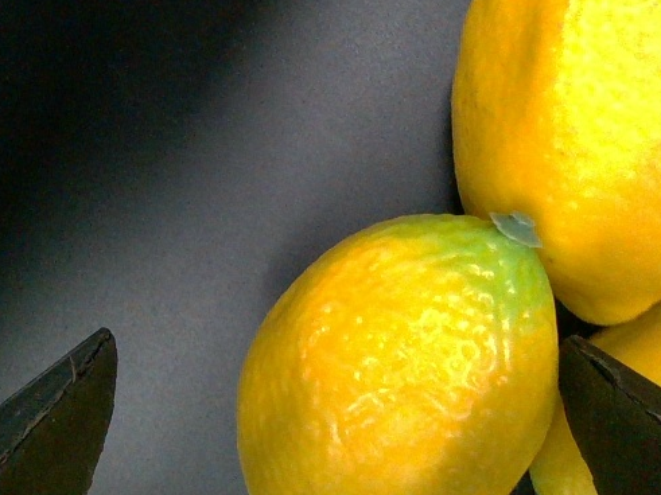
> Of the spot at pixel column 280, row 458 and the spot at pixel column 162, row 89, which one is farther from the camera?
The spot at pixel column 162, row 89
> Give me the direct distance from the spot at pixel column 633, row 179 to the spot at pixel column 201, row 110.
10.5 centimetres
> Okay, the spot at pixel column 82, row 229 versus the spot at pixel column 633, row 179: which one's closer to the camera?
The spot at pixel column 633, row 179
